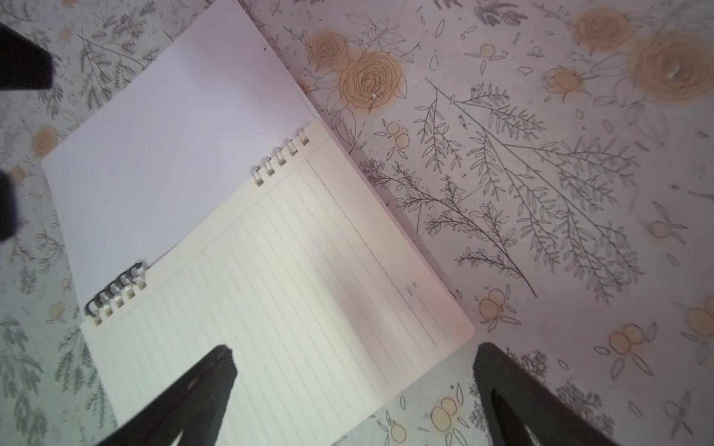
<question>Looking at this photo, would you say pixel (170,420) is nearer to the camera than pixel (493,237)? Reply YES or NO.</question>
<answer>YES</answer>
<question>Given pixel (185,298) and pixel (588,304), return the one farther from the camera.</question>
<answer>pixel (185,298)</answer>
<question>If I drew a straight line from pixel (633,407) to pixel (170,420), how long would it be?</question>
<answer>~195 mm</answer>
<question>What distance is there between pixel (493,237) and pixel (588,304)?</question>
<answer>~55 mm</answer>
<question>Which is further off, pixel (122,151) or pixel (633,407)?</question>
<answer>pixel (122,151)</answer>
